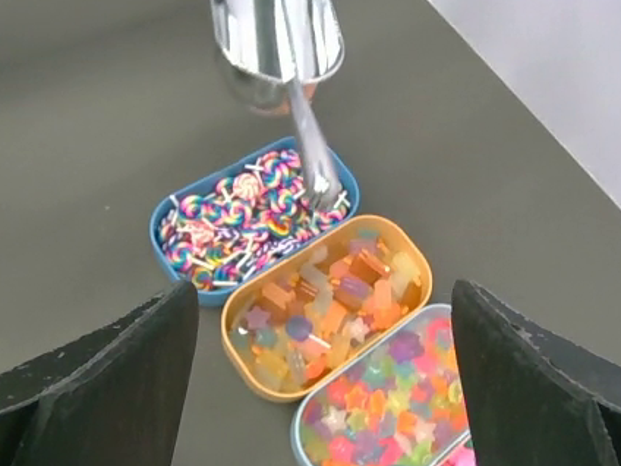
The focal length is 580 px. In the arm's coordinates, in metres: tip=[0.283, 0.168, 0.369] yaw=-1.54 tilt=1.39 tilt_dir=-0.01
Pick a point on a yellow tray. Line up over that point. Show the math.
Yellow tray: pixel (394, 238)
Spot straight below the gripper: (218, 456)
Gap right in the picture ≈ 0.140 m
Gap up in the picture ≈ 0.191 m
Picture right, in the arm's axes = (cos(yaw), sin(yaw)) = (cos(-1.54), sin(-1.54)) = (0.031, -1.000)
Picture up, in the arm's axes = (-sin(yaw), cos(yaw)) = (1.000, 0.031)
Move = gap right × picture right + gap up × picture up = 0.140 × (0.031, -1.000) + 0.191 × (1.000, 0.031) = (0.195, -0.134) m
Goal = tip + move = (0.283, 0.168) + (0.195, -0.134) = (0.478, 0.034) m
Length of the move = √(0.195² + (-0.134)²) = 0.237 m
Lined up to begin with (within 0.02 m)? 0.237 ≥ 0.02, so no
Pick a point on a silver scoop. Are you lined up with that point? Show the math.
Silver scoop: pixel (277, 35)
Spot straight below the gripper: (218, 456)
Gap right in the picture ≈ -0.012 m (measured parallel to the ground, though from here the point appears right of the landing spot)
Gap up in the picture ≈ 0.143 m
Picture right, in the arm's axes = (cos(yaw), sin(yaw)) = (cos(-1.54), sin(-1.54)) = (0.031, -1.000)
Picture up, in the arm's axes = (-sin(yaw), cos(yaw)) = (1.000, 0.031)
Move = gap right × picture right + gap up × picture up = -0.012 × (0.031, -1.000) + 0.143 × (1.000, 0.031) = (0.143, 0.016) m
Goal = tip + move = (0.283, 0.168) + (0.143, 0.016) = (0.426, 0.184) m
Length of the move = √(0.143² + 0.016²) = 0.144 m
Lined up (within 0.02 m)? 0.144 ≥ 0.02, so no
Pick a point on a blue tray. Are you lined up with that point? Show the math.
Blue tray: pixel (213, 299)
Spot straight below the gripper: (218, 456)
Gap right in the picture ≈ -0.019 m
Gap up in the picture ≈ 0.121 m
Picture right, in the arm's axes = (cos(yaw), sin(yaw)) = (cos(-1.54), sin(-1.54)) = (0.031, -1.000)
Picture up, in the arm's axes = (-sin(yaw), cos(yaw)) = (1.000, 0.031)
Move = gap right × picture right + gap up × picture up = -0.019 × (0.031, -1.000) + 0.121 × (1.000, 0.031) = (0.120, 0.023) m
Goal = tip + move = (0.283, 0.168) + (0.120, 0.023) = (0.403, 0.191) m
Length of the move = √(0.120² + 0.023²) = 0.122 m
Lined up (within 0.02 m)? 0.122 ≥ 0.02, so no
